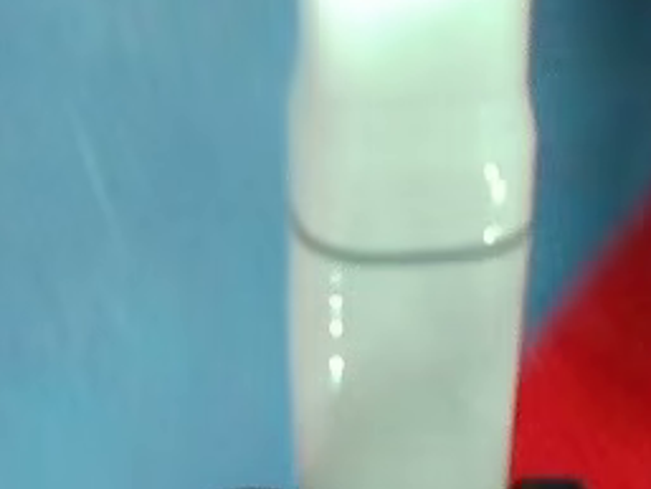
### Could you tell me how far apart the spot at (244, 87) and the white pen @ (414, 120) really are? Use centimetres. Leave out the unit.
10.0

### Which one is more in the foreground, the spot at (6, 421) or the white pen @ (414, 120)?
white pen @ (414, 120)

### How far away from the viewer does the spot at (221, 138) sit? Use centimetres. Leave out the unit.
19.8

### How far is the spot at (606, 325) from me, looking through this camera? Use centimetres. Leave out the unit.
22.5

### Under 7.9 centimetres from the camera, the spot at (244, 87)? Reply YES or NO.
NO

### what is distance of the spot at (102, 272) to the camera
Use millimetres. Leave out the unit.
210

